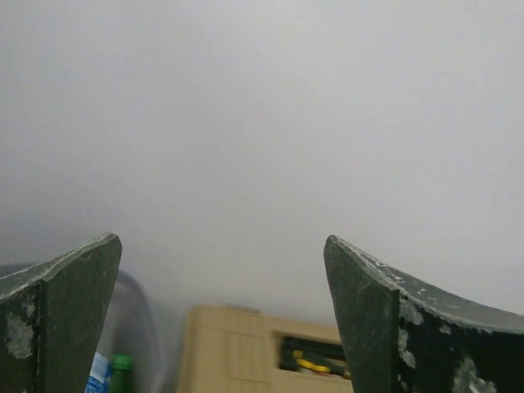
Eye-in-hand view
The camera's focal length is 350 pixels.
How far do I shift left or right to line up with the green plastic bottle (centimetres)? Roughly is fine. Leave out the unit. Count right as positive. Answer: -14
